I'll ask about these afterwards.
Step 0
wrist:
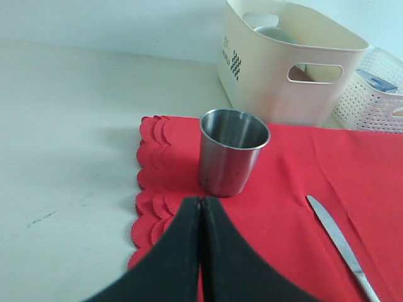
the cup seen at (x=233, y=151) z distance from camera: 29.7 centimetres
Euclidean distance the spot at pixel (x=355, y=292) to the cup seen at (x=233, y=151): 16.9 centimetres
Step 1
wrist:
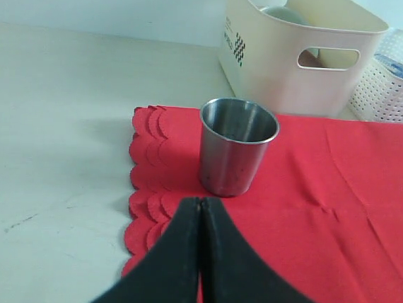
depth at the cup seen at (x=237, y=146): 29.8 centimetres
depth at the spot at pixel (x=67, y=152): 38.1 centimetres
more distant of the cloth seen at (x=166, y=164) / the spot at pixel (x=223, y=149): the cloth seen at (x=166, y=164)
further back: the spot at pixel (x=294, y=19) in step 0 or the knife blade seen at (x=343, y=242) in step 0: the spot at pixel (x=294, y=19) in step 0
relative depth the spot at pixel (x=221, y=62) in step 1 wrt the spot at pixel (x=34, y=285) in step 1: 31.2 centimetres
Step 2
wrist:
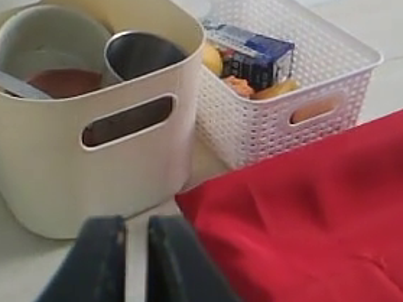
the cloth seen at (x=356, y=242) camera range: 54.6 centimetres
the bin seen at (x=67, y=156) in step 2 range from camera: 48.9 centimetres
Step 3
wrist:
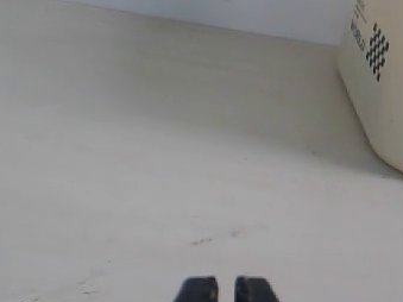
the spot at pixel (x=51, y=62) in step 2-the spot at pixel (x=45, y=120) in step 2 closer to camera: the spot at pixel (x=45, y=120) in step 2
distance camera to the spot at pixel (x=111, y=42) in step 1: 60.6 centimetres
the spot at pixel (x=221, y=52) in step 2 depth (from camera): 69.3 centimetres
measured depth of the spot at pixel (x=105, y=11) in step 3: 66.0 centimetres
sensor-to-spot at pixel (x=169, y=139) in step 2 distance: 53.8 centimetres
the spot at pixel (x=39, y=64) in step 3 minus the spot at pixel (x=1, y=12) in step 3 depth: -8.3 centimetres
